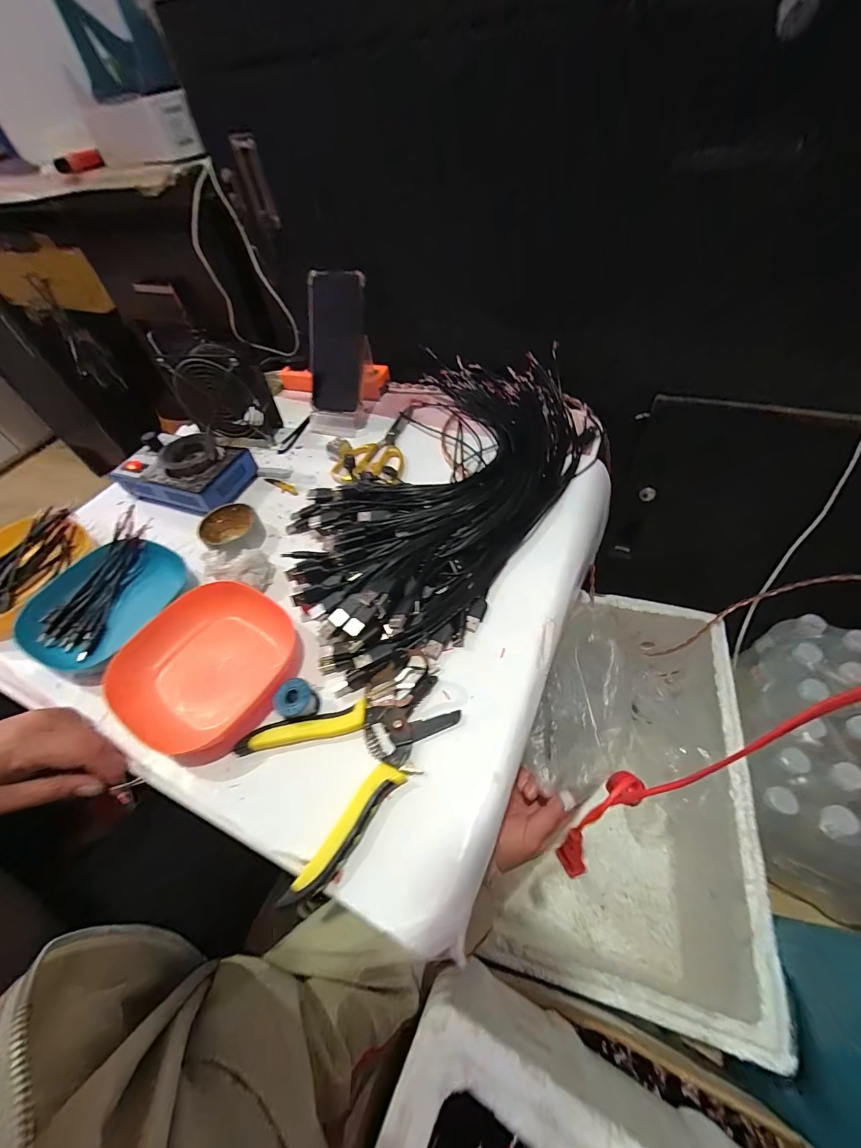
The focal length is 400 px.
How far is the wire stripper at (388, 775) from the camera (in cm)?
29.7
